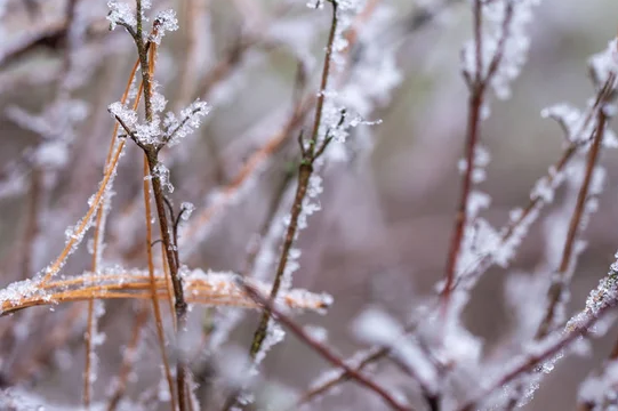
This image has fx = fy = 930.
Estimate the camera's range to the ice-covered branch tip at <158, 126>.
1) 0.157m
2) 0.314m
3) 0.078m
1

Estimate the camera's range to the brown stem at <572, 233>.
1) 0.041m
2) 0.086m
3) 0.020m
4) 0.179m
4

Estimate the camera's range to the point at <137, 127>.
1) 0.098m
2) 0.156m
2

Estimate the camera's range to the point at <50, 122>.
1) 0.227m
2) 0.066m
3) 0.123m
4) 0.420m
1

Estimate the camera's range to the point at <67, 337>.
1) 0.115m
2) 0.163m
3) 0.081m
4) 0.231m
4

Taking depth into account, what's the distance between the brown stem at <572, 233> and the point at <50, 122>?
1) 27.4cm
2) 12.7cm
2

